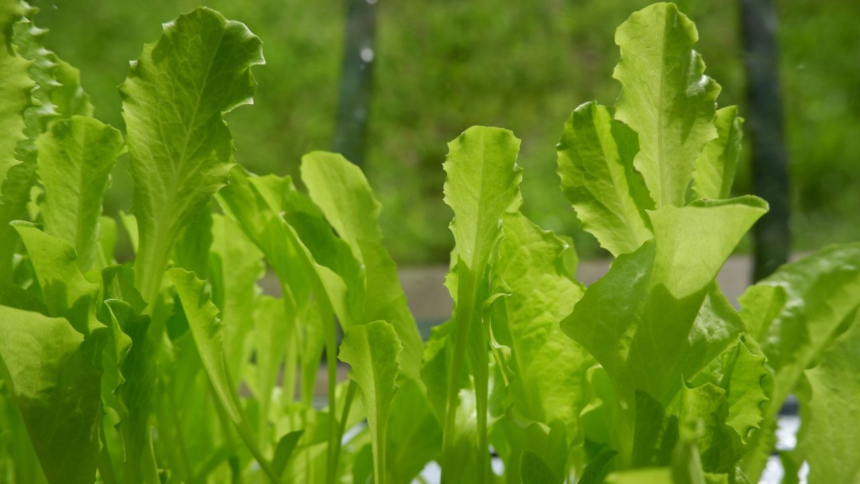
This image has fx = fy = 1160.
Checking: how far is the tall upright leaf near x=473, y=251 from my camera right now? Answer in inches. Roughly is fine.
About 15 in.

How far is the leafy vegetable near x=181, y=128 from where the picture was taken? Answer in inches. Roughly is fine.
About 15 in.

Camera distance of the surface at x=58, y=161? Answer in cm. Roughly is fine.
About 40 cm.

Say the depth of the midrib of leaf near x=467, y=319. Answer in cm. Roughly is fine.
About 38 cm.

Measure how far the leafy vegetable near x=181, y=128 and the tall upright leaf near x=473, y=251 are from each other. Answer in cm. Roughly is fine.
About 10 cm.

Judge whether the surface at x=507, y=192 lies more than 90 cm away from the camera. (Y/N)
N.

